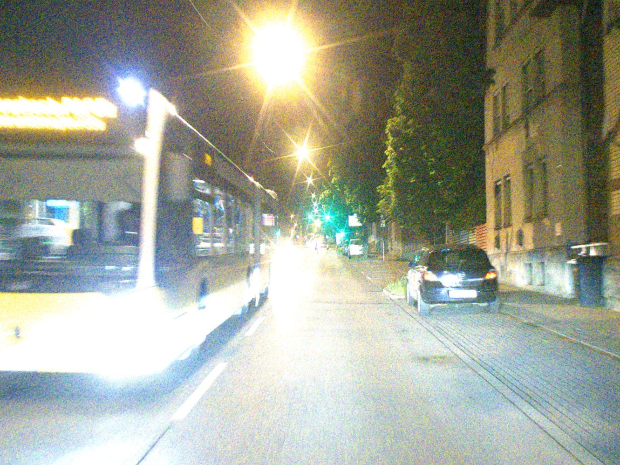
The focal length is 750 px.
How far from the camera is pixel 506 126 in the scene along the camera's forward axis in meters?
25.3

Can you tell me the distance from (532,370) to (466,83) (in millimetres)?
13853

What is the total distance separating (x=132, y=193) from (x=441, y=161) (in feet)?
49.2

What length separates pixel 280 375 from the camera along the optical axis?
8878 millimetres

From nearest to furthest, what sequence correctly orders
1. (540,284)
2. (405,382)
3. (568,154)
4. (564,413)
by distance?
1. (564,413)
2. (405,382)
3. (568,154)
4. (540,284)

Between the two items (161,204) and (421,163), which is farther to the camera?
(421,163)

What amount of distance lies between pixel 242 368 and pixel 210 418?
2.54m

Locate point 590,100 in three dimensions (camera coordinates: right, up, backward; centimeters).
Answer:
(715, 320, -1889)

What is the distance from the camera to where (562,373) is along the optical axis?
8811mm

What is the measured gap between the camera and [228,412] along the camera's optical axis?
22.7 feet

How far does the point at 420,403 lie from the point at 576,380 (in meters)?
2.24

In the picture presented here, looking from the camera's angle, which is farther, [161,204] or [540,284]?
[540,284]

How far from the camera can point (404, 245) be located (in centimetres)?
5793

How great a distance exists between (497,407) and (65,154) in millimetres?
4920

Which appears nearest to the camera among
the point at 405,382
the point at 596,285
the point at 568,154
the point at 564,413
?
the point at 564,413

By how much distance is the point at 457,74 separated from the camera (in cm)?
2110

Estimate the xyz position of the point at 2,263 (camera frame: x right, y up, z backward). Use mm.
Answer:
(-3546, -348, -8858)

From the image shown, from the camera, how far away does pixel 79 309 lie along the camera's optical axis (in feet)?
24.8

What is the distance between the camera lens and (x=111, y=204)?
7.81 meters

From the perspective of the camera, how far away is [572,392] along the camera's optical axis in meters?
7.75

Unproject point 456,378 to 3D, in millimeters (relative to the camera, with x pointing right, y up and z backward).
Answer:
(1704, -1624, -8689)

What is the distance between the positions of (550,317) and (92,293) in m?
9.73

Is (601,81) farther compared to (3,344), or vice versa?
(601,81)
